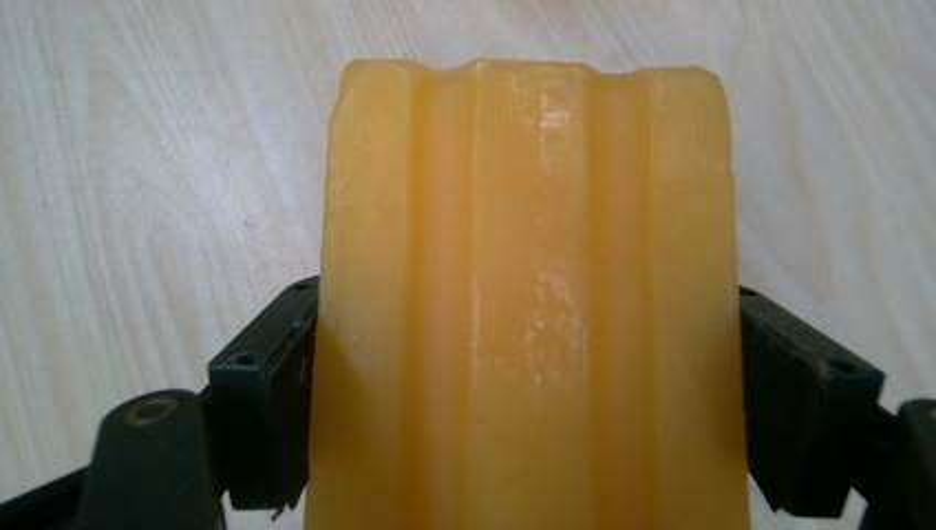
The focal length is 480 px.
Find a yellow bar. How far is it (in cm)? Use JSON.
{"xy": [528, 391], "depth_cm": 7.3}
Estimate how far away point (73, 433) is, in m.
0.131
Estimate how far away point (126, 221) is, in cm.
13.9
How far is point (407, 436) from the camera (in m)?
0.075
